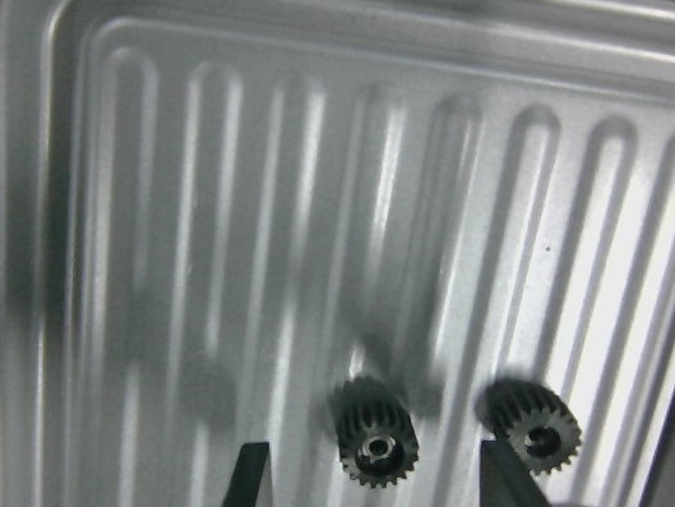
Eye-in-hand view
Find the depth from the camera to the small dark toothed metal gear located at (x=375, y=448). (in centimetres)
16.3 centimetres
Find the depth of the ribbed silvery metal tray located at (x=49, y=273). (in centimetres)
15.3 centimetres
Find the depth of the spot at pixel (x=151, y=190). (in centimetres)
15.1 centimetres
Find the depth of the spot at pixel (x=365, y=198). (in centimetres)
15.4 centimetres
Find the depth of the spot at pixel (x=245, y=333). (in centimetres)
16.1 centimetres
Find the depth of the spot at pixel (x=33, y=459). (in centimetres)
16.4 centimetres
